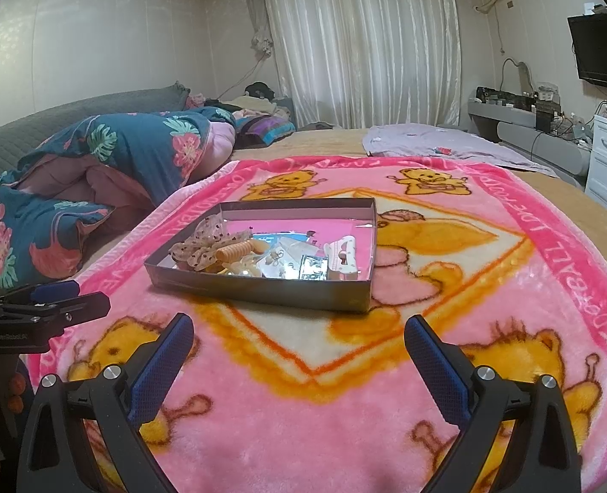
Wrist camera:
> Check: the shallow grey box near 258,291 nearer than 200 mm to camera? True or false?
False
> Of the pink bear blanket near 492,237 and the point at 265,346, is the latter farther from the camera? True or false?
False
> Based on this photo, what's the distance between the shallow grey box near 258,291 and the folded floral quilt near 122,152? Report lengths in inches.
20.7 in
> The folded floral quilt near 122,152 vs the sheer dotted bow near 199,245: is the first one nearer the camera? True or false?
False
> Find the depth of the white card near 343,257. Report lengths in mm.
293 mm
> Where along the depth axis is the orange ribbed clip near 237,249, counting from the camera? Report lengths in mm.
310 mm
